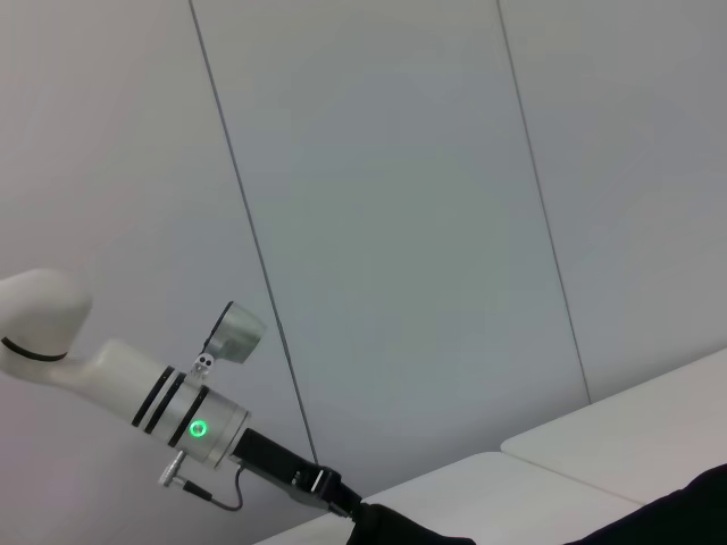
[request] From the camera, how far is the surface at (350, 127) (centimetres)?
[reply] 85.6
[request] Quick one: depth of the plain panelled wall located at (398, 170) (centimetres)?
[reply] 87.8
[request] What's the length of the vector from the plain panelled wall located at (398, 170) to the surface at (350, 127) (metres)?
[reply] 0.081
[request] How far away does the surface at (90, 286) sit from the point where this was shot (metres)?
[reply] 0.771
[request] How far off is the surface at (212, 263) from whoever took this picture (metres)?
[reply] 0.811
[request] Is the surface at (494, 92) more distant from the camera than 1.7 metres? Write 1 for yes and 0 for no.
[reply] 0
